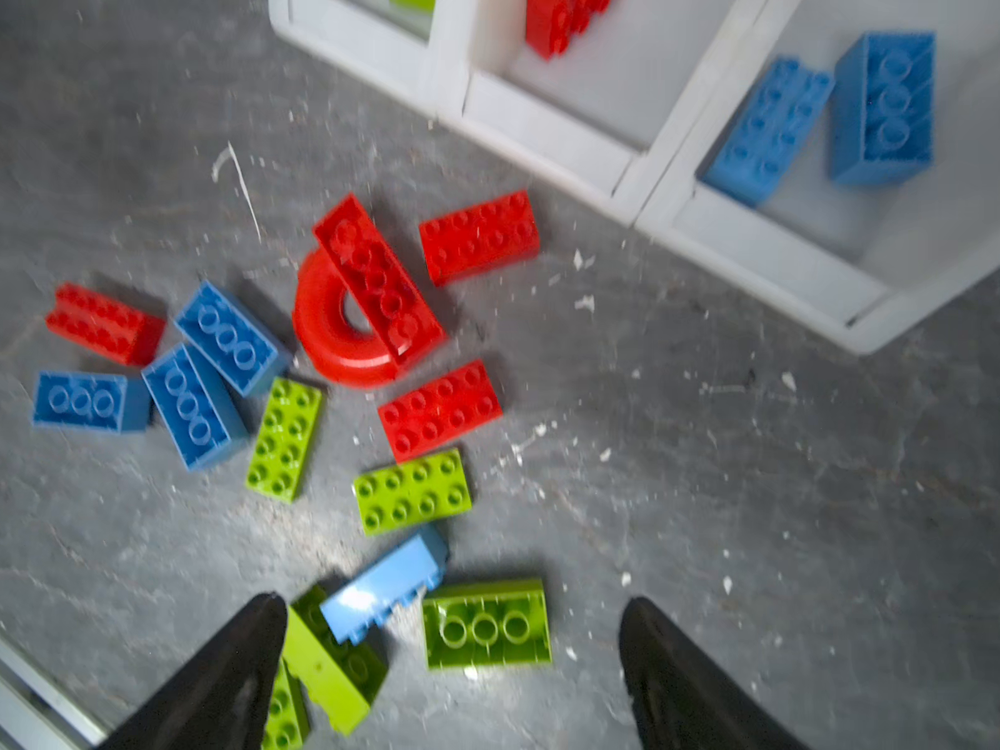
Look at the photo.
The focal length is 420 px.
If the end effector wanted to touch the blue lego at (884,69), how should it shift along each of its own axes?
21.2 cm to the right / 12.0 cm up / 18.0 cm forward
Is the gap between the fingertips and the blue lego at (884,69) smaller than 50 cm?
yes
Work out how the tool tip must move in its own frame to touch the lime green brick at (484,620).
1.9 cm to the right / 11.8 cm down / 7.9 cm forward
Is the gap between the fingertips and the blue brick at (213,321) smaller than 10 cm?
no
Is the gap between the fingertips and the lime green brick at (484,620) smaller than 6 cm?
no
